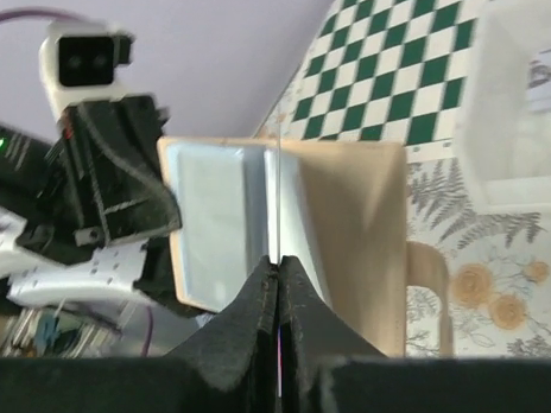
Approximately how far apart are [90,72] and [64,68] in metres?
0.018

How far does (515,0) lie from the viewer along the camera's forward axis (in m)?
0.424

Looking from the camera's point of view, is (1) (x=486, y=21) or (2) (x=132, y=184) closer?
(2) (x=132, y=184)

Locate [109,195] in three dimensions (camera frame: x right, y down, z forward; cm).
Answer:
(-11.0, -0.8, 34.3)

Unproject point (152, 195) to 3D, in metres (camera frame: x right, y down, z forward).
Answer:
(-0.074, -0.007, 0.311)

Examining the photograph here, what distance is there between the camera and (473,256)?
1.469ft

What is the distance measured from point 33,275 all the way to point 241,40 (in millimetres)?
481

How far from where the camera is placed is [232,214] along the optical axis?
0.853 ft

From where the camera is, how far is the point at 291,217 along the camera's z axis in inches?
8.42

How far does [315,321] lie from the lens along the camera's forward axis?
0.093 m

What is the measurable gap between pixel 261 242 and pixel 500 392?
0.228 metres

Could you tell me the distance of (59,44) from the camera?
342mm

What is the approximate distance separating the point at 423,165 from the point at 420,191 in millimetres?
30

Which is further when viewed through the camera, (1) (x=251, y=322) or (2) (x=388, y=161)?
(2) (x=388, y=161)

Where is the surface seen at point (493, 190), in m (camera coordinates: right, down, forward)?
(0.176, -0.013, 0.410)

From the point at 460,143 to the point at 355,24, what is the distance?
38.3 cm

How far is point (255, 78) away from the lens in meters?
0.880

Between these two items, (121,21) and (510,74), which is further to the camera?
(121,21)

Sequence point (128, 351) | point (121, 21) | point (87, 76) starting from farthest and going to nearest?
point (128, 351), point (121, 21), point (87, 76)

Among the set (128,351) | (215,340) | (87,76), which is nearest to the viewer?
(215,340)

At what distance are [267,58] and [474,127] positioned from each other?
0.522 m

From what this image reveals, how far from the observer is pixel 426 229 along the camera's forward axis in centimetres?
49.7

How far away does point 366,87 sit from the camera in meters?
0.654
